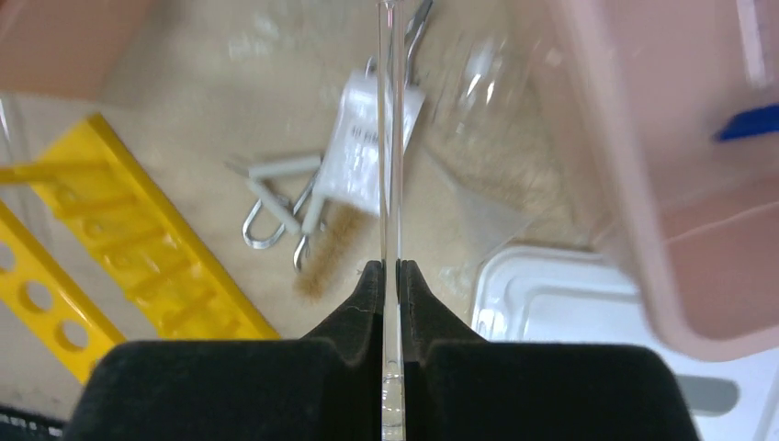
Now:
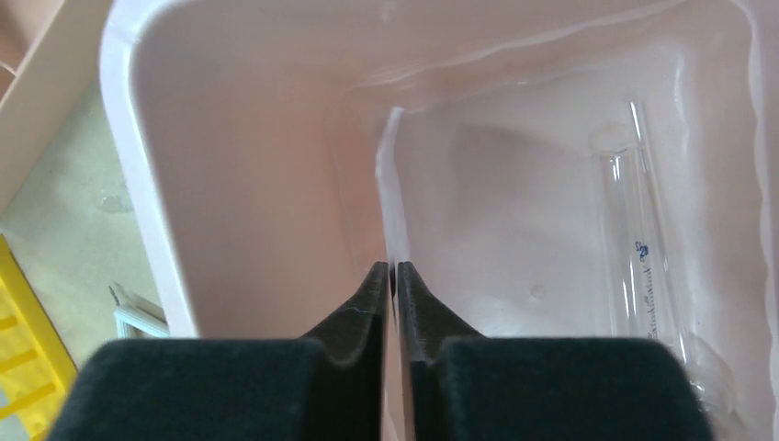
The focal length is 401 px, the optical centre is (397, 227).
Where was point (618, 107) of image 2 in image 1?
out of view
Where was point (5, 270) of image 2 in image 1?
[114, 146]
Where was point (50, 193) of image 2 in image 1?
[162, 50]
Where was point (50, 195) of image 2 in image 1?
[163, 52]
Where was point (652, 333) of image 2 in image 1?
[748, 55]
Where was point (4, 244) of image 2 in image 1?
[103, 121]
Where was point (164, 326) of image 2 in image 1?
[316, 162]
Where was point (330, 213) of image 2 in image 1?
out of view
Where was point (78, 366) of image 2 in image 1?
[204, 242]
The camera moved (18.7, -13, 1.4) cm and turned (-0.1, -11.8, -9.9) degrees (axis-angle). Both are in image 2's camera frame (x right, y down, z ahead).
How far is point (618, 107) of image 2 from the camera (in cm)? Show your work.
Match in image 1: out of view, so can't triangulate
Estimated depth ≈ 19.5 cm
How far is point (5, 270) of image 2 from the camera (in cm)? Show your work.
Match in image 1: (114, 146)
Lens distortion: small
Corrected for the turn = (114, 146) rotated by (0.1, 11.8, 9.9) degrees = (238, 118)
Shift in x = 238 - 5 = 233 px
Pixels from centre = 238 - 397 = -159 px
Depth = (focal length × move right - pixels from centre × move ahead) / shift = (401 × 18.7 - (-159) × 1.4) / 233 = (7498.7 - (-222.6)) / 233 = 7721.3 / 233 = 33.1 cm
